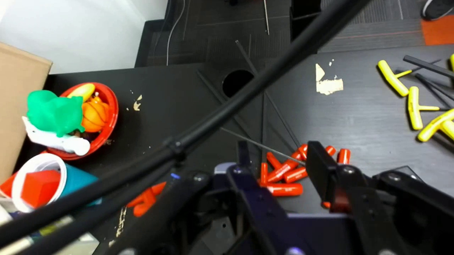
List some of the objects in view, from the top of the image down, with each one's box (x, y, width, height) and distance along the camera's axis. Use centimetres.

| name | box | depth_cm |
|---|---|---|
| cardboard box | [0, 42, 52, 141] | 60.9 |
| yellow t-handle hex key | [377, 60, 63, 37] | 47.0 |
| red bowl | [47, 82, 72, 78] | 56.0 |
| yellow plastic toy | [67, 83, 28, 19] | 55.0 |
| yellow t-handle hex key | [408, 86, 42, 44] | 44.7 |
| green plastic toy | [27, 90, 58, 47] | 45.6 |
| orange toy basketball | [82, 101, 25, 31] | 51.0 |
| red handled screwdriver | [337, 149, 14, 15] | 44.7 |
| red handled screwdriver | [266, 152, 16, 17] | 47.1 |
| blue cup | [60, 163, 42, 42] | 46.7 |
| red handled screwdriver | [260, 163, 8, 23] | 46.1 |
| red handled screwdriver | [284, 167, 24, 16] | 44.2 |
| red plastic block | [21, 170, 40, 39] | 41.3 |
| red handled screwdriver | [265, 183, 38, 14] | 43.9 |

